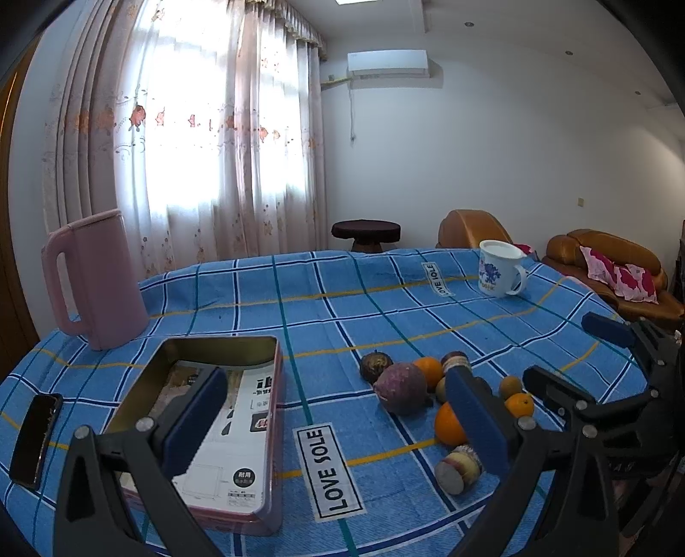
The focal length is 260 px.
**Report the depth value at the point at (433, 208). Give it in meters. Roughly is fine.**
2.36m.

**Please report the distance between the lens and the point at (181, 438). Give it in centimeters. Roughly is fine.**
6cm.

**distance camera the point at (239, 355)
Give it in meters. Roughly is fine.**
0.29m.

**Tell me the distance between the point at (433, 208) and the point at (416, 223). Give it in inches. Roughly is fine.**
9in.

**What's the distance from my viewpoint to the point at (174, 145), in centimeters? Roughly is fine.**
90cm.

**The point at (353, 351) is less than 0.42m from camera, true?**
Yes.

